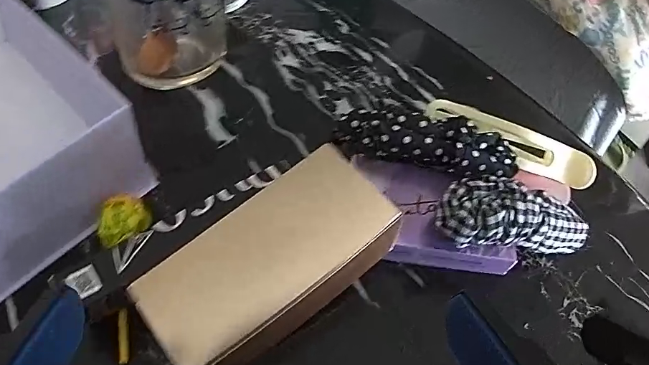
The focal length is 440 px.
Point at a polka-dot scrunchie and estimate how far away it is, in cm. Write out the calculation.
Location: (427, 138)
Edges: (423, 166), (433, 118)
Apparent size = √((433 − 423)² + (166 − 118)²) = 49 px
Real size ≈ 2.5 cm
Depth = focal length × real size ÷ apparent size = 440 × 2.5 ÷ 49 = 22.4 cm
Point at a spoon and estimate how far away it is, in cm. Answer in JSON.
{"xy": [158, 54], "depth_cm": 25.9}
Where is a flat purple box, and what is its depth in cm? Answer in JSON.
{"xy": [444, 247], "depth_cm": 19.2}
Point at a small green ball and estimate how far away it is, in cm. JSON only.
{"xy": [122, 219], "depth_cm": 19.2}
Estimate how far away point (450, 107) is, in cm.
25.2
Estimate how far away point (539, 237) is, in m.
0.182
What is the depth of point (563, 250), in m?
0.193
